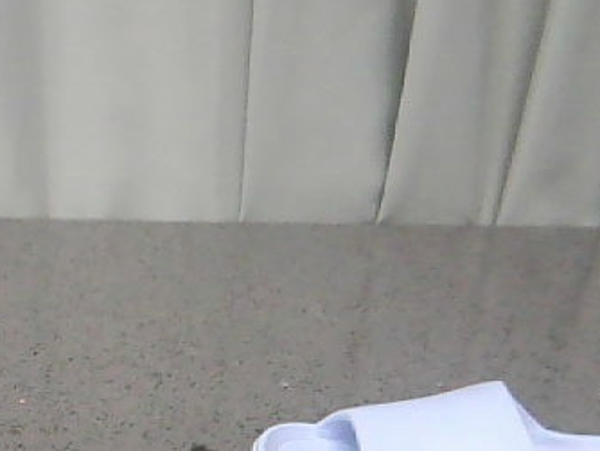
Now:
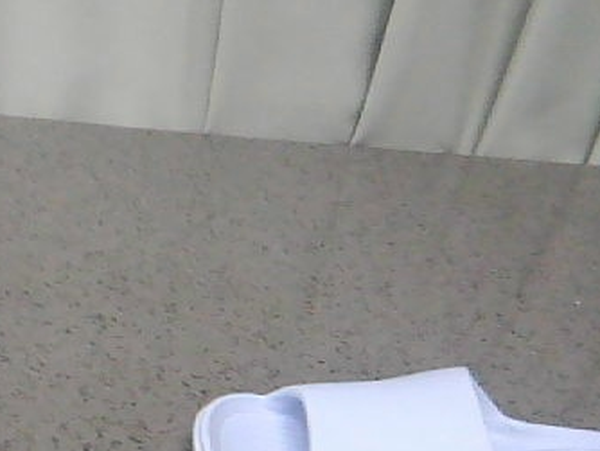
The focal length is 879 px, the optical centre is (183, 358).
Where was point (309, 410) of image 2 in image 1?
[357, 428]
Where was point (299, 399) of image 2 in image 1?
[347, 421]
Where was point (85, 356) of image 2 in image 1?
[146, 407]
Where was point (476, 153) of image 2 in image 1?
[497, 223]
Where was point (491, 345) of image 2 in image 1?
[528, 380]
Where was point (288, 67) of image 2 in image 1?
[312, 156]
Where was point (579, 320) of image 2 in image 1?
out of view
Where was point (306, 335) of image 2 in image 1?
[350, 379]
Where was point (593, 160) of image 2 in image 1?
out of view
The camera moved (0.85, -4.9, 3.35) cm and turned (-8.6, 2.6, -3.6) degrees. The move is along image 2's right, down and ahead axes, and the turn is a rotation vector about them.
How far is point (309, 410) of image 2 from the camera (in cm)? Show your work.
In image 1: (357, 428)
Lens distortion: small
Corrected for the turn = (357, 428) rotated by (8.6, -2.6, 3.6) degrees = (315, 305)
Shift in y = 305 - 410 = -105 px
Pixels from centre = 305 - 358 = -53 px
Depth = (focal length * move down - pixels from centre * move ahead) / shift = (879 * (-4.9) - (-53) * 3.35) / (-105) = (-4307.1 - (-177.55)) / (-105) = -4129.55 / (-105) = 39.3 cm
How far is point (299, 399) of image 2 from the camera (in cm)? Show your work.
In image 1: (347, 421)
Lens distortion: small
Corrected for the turn = (347, 421) rotated by (8.6, -2.6, 3.6) degrees = (306, 298)
Shift in y = 298 - 399 = -101 px
Pixels from centre = 298 - 358 = -60 px
Depth = (focal length * move down - pixels from centre * move ahead) / shift = (879 * (-4.9) - (-60) * 3.35) / (-101) = (-4307.1 - (-201)) / (-101) = -4106.1 / (-101) = 40.7 cm
